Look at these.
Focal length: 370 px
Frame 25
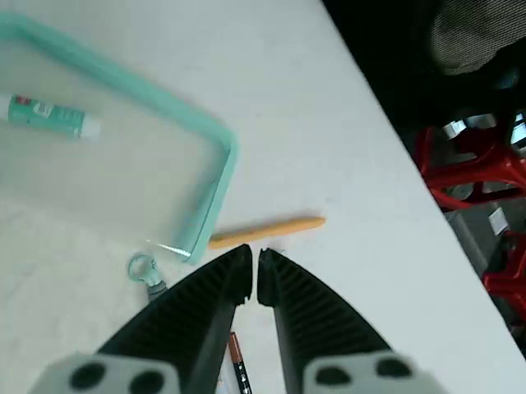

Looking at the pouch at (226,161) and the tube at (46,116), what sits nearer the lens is the tube.
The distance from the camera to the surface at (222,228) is 38.4 cm.
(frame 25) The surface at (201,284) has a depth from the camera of 11.0 cm.
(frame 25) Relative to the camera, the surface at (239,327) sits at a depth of 38.7 cm.
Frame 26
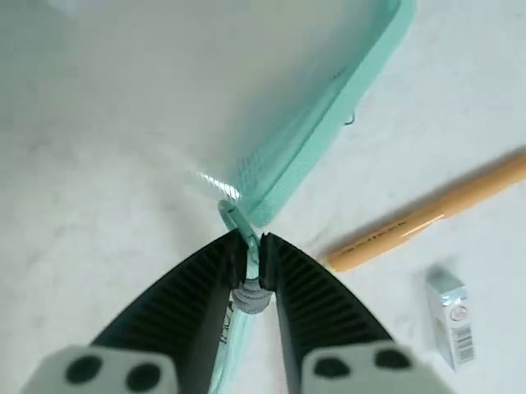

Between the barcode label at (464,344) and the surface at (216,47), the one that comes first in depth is the surface at (216,47).
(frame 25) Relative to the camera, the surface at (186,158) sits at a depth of 36.2 cm.
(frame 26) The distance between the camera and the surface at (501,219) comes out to 22.3 cm.
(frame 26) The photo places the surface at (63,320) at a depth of 18.8 cm.
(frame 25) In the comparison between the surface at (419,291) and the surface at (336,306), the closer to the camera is the surface at (336,306).
